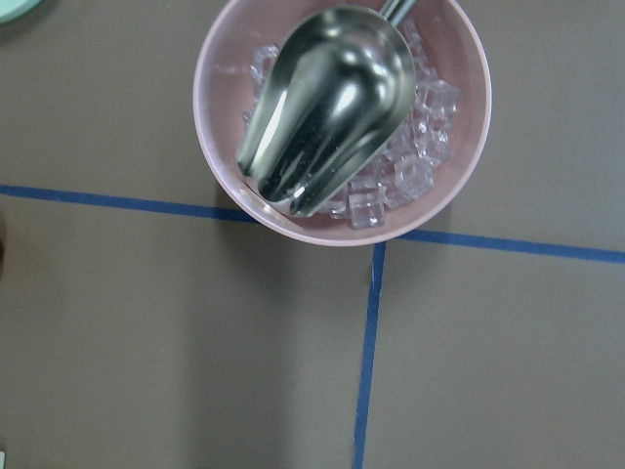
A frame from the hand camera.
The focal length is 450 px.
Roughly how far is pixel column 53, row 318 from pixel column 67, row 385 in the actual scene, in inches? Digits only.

2.4

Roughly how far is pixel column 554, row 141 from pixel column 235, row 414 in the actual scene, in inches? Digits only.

14.3

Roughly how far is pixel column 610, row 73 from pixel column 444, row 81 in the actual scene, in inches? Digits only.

6.7

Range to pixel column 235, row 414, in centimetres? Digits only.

38.9

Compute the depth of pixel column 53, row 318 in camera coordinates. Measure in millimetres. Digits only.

398

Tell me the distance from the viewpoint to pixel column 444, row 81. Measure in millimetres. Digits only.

342

